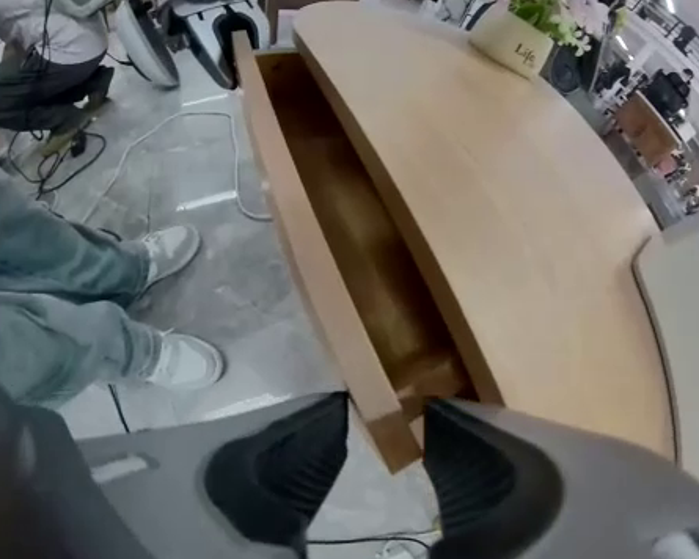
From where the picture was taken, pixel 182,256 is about 50.3 cm away.
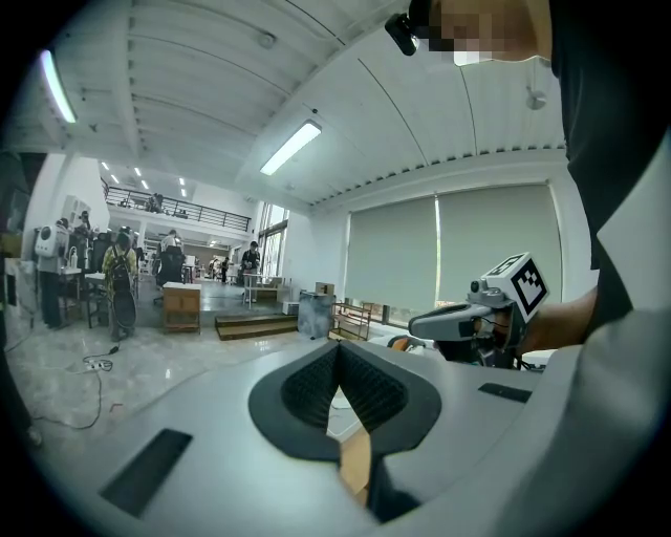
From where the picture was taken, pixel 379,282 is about 271.7 cm away.
